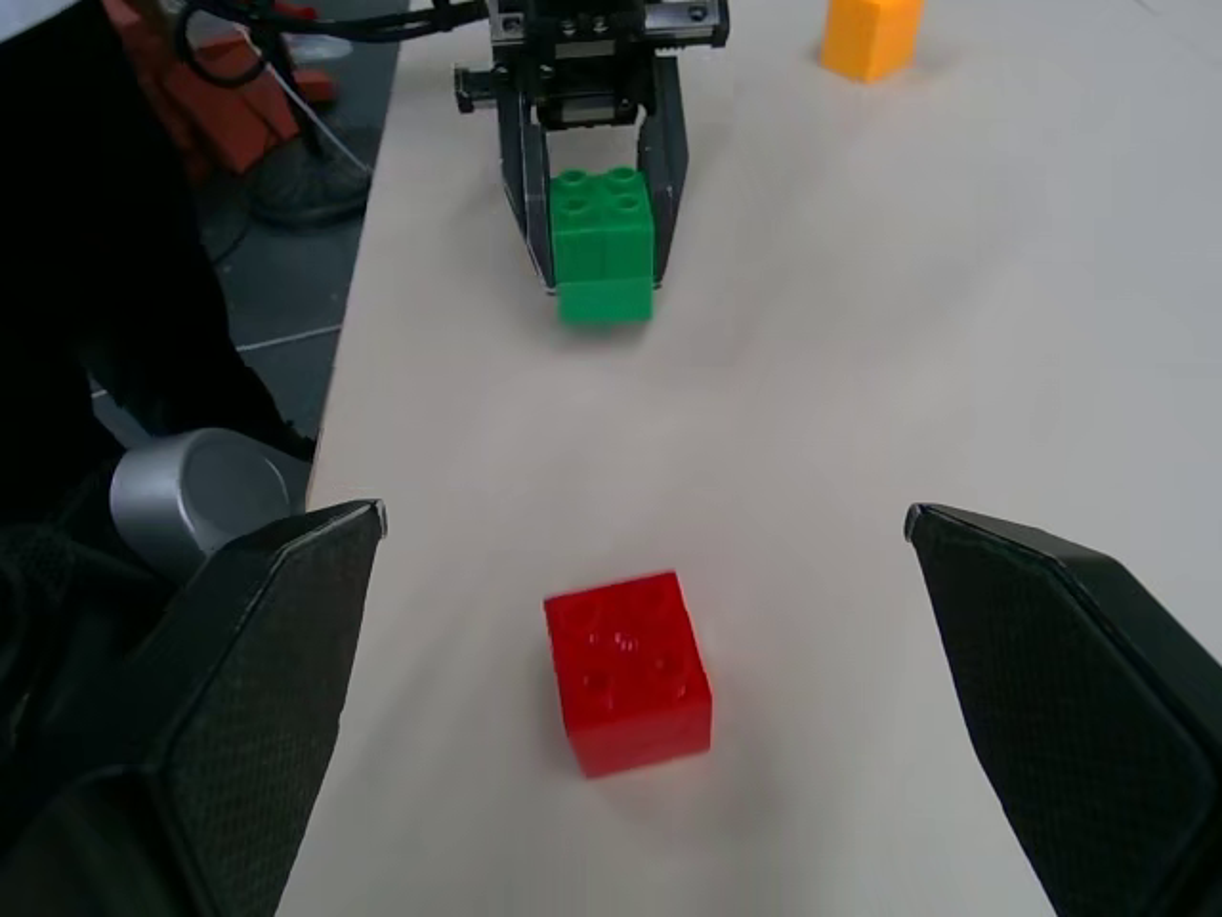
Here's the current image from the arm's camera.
Told to pick the object farther left in the photo, which should the robot choose: the red cube at (625, 658) or the orange-yellow cube at (871, 33)?
the red cube
Towing the orange-yellow cube at (871, 33) and the red cube at (625, 658) away from the lens together, is the red cube at (625, 658) the trailing one?
yes
If a waterline drawn on the image rose steadily from its bottom edge, which of the red cube at (625, 658) or the orange-yellow cube at (871, 33) would it reach first?
the red cube
Reading this photo left to right like a line of text, which comes first, the red cube at (625, 658) or the orange-yellow cube at (871, 33)?
the red cube
